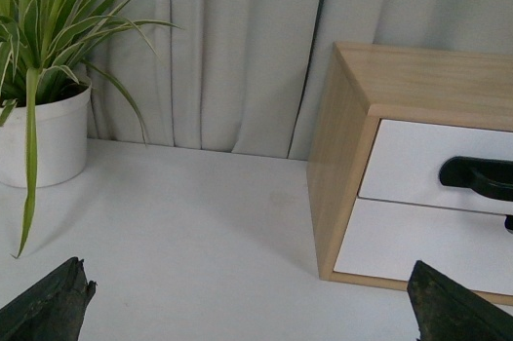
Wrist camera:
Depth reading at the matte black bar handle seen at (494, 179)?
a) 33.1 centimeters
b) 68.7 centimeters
a) 33.1 centimeters
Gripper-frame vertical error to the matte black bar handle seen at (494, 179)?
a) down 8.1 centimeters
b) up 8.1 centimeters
a) down 8.1 centimeters
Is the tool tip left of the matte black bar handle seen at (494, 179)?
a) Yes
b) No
a) Yes
